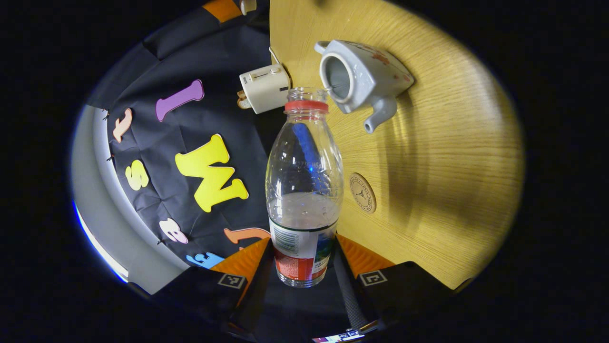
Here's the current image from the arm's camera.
What depth would a depth sensor at the camera report for the point at column 362, row 252? Close to 0.099 m.
From where this photo was taken, how far away is the point at column 209, row 244? I'd say 0.704 m.
What's the camera depth reading for the point at column 201, row 217? Depth: 0.653 m.
Say the depth of the point at column 316, row 108. Approximately 0.097 m.
From the camera, how far is the point at column 266, row 252? Close to 0.108 m.
